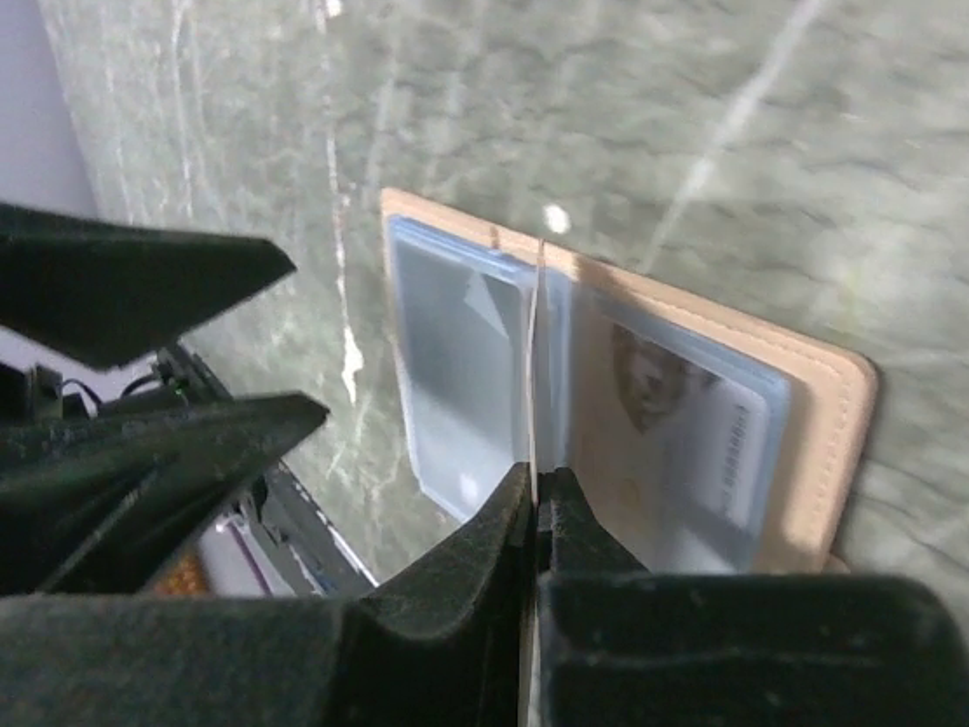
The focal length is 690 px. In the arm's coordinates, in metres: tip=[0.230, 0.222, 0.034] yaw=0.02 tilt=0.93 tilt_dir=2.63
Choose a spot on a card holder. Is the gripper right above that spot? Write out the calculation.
Card holder: pixel (706, 424)
Going straight down, the gripper lands at: (624, 440)
Gap right in the picture: about 0.023 m
Gap up in the picture: about 0.014 m
Picture right, in the arm's axes = (cos(yaw), sin(yaw)) = (cos(0.02), sin(0.02)) = (1.000, 0.020)
Picture up, in the arm's axes = (-sin(yaw), cos(yaw)) = (-0.020, 1.000)
Move = gap right * picture right + gap up * picture up = 0.023 * (1.000, 0.020) + 0.014 * (-0.020, 1.000) = (0.023, 0.014) m
Target = tip + move = (0.230, 0.222) + (0.023, 0.014) = (0.253, 0.236) m
Length of the move = sqrt(0.023^2 + 0.014^2) = 0.027 m
Lined up (within 0.02 m)? 0.027 >= 0.02, so no
